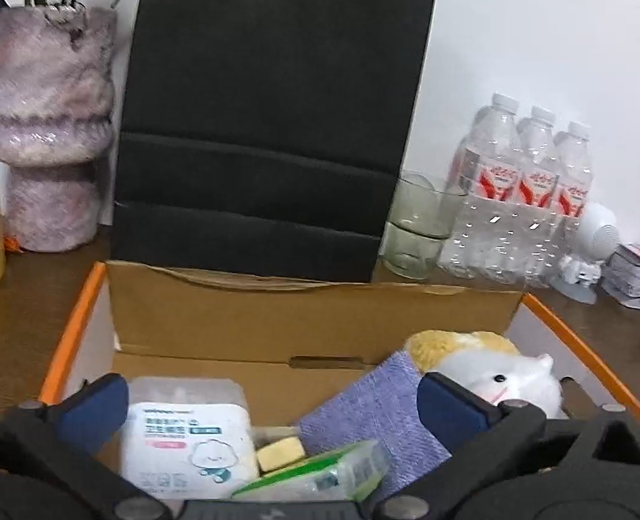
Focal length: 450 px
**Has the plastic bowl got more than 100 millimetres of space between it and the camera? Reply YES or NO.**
No plastic bowl in view

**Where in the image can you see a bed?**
Not in the image

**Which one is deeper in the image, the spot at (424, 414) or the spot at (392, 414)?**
The spot at (392, 414)

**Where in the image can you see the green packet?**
(325, 472)

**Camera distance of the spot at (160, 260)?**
411 millimetres

